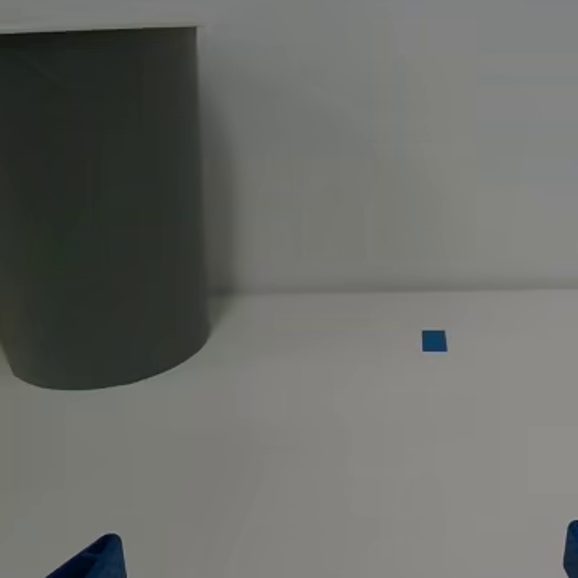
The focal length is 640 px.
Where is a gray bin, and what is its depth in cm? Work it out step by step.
Position in the image: (92, 203)
Edges: (74, 30), (91, 389)
Size in the image = sqrt((91 - 74)^2 + (389 - 30)^2) = 359 px
Physical size ≈ 25.2 cm
Distance from the camera = focal length * physical size / size in the image = 640 * 25.2 / 359 = 44.9 cm
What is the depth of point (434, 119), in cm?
53.8
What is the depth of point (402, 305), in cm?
58.8
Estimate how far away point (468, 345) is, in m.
0.51
